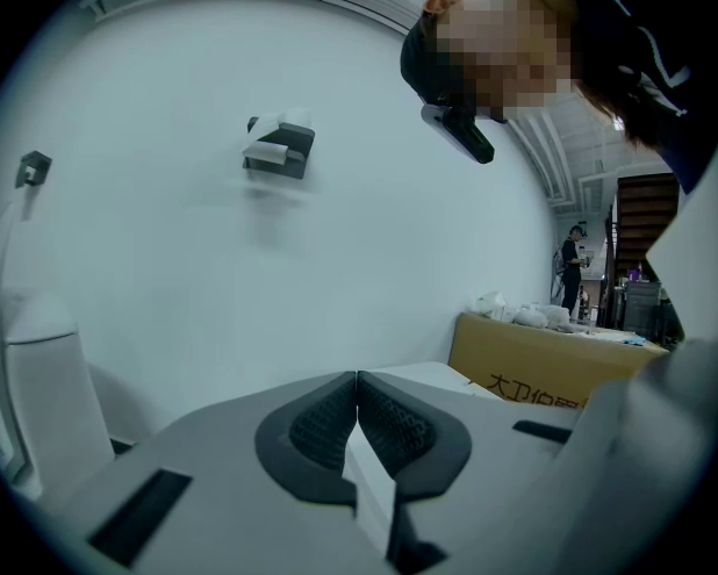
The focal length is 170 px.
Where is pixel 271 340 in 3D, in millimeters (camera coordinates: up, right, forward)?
(-153, -249, 456)

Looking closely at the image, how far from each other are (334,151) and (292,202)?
9.00 inches

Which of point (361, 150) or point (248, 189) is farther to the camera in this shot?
point (361, 150)

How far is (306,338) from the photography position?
496 mm

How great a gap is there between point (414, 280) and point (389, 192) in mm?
330

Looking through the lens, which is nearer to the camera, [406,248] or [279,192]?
[279,192]

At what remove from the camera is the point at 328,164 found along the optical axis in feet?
1.575

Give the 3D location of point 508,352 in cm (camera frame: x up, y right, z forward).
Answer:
(-23.7, 54.4, 50.7)

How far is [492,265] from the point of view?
0.845 metres

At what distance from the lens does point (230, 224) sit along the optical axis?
0.394 m

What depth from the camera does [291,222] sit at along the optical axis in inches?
18.00

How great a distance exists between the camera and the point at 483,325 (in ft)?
2.037

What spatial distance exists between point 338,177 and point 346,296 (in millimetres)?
380

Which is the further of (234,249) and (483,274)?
(483,274)

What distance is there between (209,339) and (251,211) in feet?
1.220

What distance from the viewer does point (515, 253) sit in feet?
3.198

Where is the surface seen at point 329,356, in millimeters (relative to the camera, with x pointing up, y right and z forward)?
(-217, -93, 528)

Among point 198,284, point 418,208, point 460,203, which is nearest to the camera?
point 198,284

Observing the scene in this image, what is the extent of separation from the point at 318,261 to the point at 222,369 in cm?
42.7

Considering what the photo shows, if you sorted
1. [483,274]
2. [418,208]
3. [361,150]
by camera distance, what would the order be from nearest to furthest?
1. [361,150]
2. [418,208]
3. [483,274]

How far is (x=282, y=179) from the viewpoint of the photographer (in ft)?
1.431

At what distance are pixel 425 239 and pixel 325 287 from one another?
0.421m

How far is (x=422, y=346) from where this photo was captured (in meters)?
0.679
